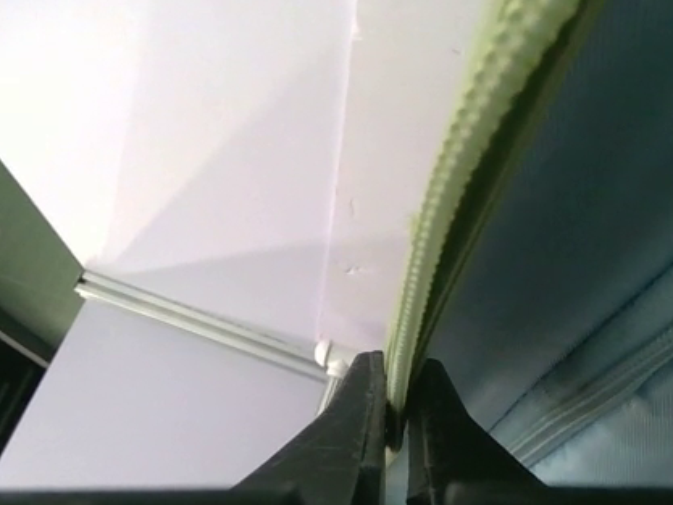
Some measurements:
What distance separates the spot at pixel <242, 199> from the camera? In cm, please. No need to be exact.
64 centimeters
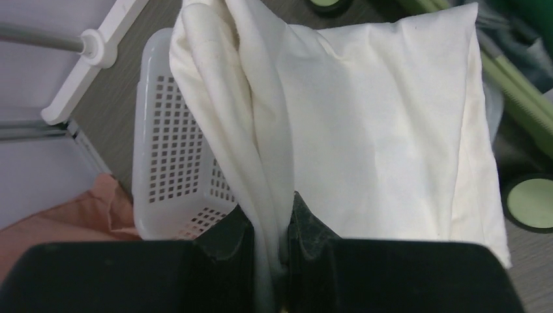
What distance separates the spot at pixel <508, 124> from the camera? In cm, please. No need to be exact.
29 centimeters
